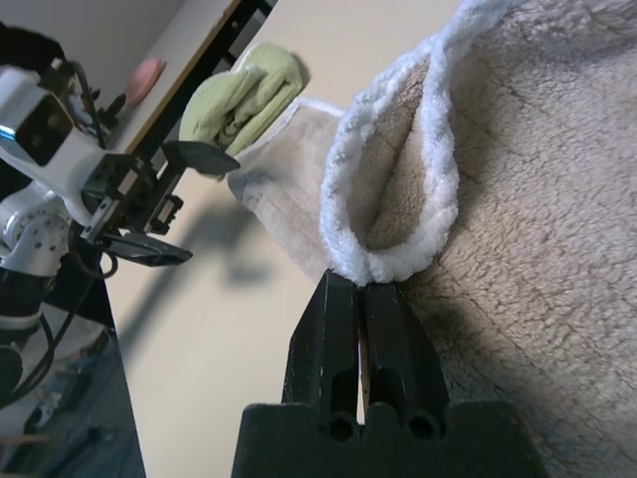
Along the viewing direction, how far away is the point at 277,359 in cm?
=> Roughly 24.8 cm.
Estimate depth: the point at 279,55. Report lengths in cm.
=> Roughly 44.4 cm.
What is the depth value of the point at 29,311 in cm?
=> Roughly 35.8 cm.
The point at 269,188 is it farther from camera than the point at 536,362?
=> Yes.
Depth reading at the point at 256,295 in cm?
=> Roughly 29.8 cm.
how far between the point at 269,188 and the point at 256,295
Report lengths in cm.
=> Roughly 8.9 cm.
